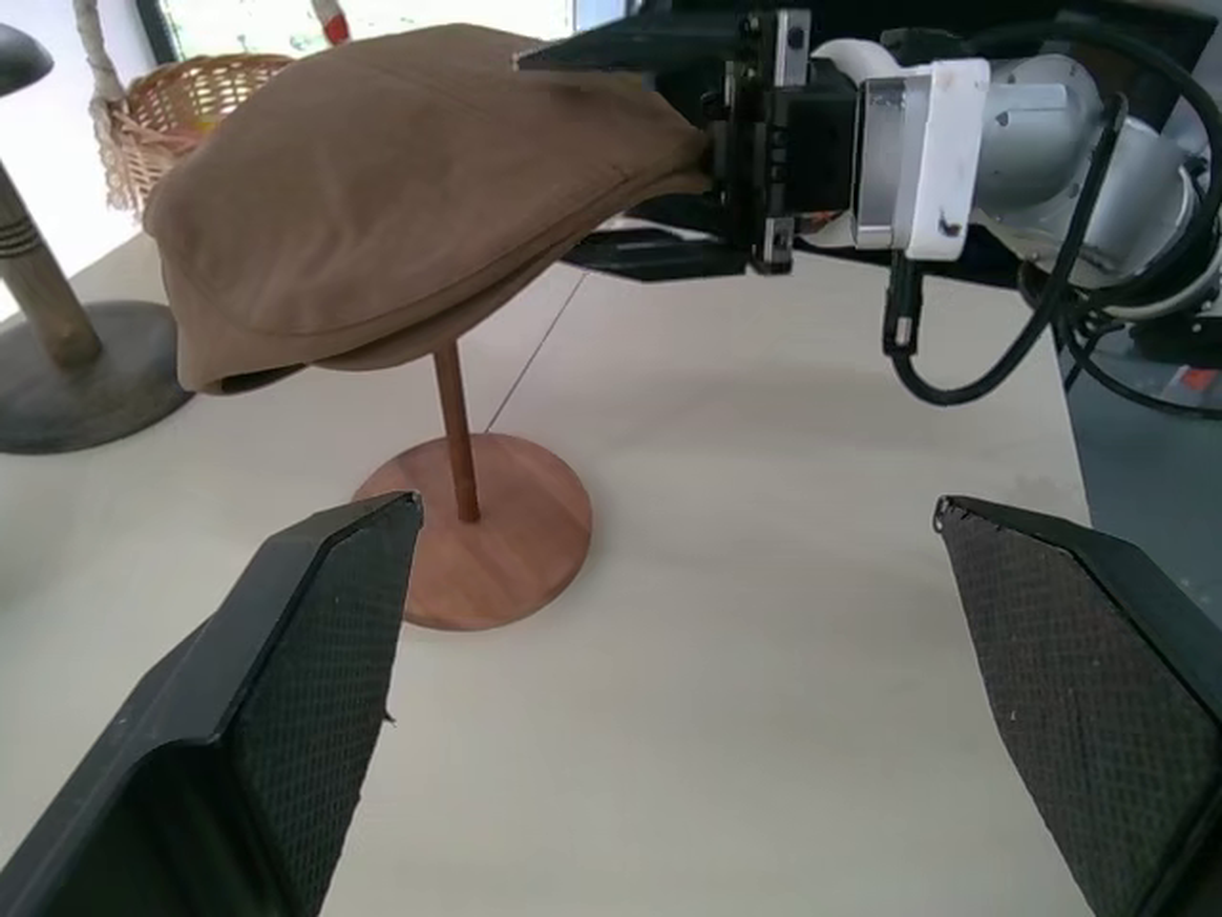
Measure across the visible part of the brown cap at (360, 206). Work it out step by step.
True size: about 18.5 cm
Edges: (158, 254), (695, 128)
Apparent size = sqrt((695 - 158)^2 + (254 - 128)^2) = 552 px
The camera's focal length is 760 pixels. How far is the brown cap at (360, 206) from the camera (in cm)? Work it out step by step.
Distance from the camera = focal length * true size / apparent size = 760 * 18.5 / 552 = 25.5 cm
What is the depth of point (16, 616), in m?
0.370
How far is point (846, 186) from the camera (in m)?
0.235
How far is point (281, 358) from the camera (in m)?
0.242
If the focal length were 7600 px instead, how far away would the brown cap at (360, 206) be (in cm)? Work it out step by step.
Distance from the camera = focal length * true size / apparent size = 7600 * 18.5 / 552 = 254.7 cm
